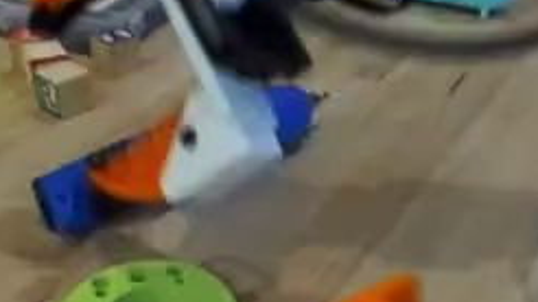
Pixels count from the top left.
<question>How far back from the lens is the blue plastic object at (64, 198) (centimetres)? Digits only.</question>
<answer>45.2</answer>
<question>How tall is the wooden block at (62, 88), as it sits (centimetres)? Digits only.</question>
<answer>3.1</answer>
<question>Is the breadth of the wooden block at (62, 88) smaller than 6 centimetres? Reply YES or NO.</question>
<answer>YES.</answer>
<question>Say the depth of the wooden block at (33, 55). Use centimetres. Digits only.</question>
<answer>59.8</answer>
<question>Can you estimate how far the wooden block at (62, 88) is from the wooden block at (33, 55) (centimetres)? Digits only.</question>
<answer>5.2</answer>
